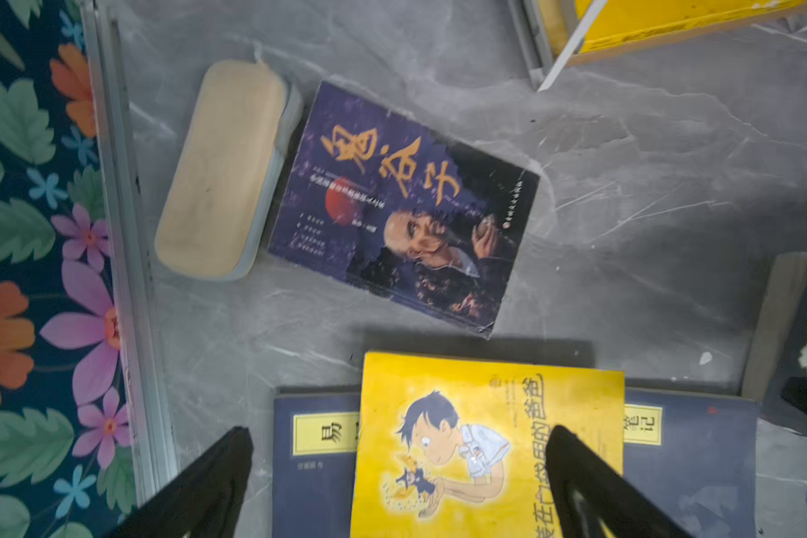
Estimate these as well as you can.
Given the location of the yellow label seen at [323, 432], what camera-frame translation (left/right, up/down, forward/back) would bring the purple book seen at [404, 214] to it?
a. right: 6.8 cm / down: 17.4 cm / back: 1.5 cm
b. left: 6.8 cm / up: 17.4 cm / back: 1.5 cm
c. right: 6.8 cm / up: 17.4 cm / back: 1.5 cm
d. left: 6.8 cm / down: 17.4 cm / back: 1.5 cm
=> d. left: 6.8 cm / down: 17.4 cm / back: 1.5 cm
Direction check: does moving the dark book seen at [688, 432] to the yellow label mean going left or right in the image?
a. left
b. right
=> a. left
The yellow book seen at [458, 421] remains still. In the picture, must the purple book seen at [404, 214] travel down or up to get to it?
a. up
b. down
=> b. down
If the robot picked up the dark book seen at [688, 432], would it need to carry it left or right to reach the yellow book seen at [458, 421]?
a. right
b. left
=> b. left
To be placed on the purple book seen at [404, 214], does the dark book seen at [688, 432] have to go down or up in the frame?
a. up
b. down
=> a. up
